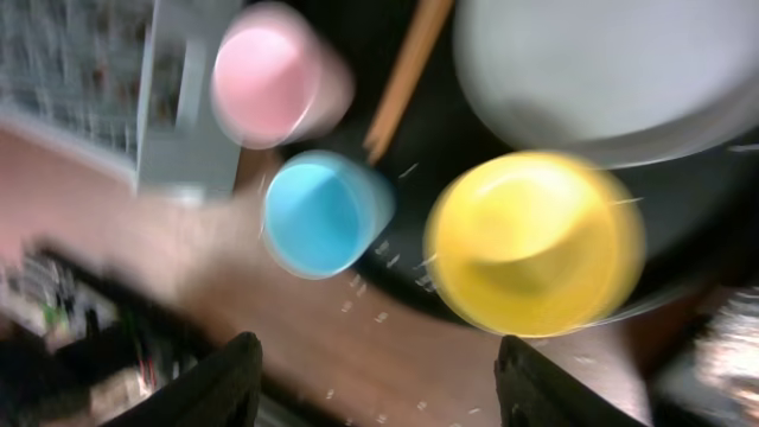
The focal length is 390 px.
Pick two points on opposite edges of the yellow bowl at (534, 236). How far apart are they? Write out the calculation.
Real size ≈ 12.3 cm
Opposite edges: (534, 152), (534, 336)
Apparent size = 336 - 152 = 184 px
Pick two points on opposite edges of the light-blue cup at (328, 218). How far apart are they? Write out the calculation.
Real size ≈ 7.9 cm
Opposite edges: (274, 178), (367, 247)
Apparent size = sqrt((367 - 274)^2 + (247 - 178)^2) = 116 px
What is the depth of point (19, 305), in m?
0.527
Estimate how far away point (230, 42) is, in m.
0.256
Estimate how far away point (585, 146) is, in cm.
27.0
